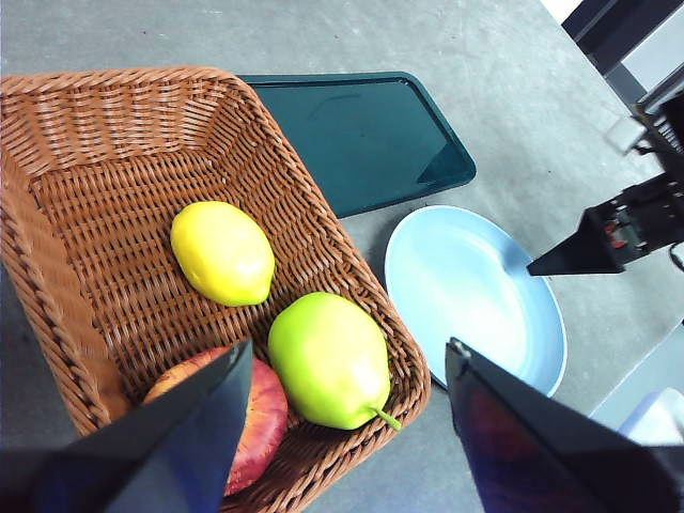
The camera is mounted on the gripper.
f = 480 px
Q: Pushing the green apple in a straight line until it touches the lemon: which way does the green apple travel in the camera's view, left or right?
A: left
Q: Of the gripper's left or right sides in the wrist camera view, which one has the lemon?
A: left
Q: With y measured upward from the image's bottom edge, is the y of the lemon greater than the y of the green apple?
A: yes
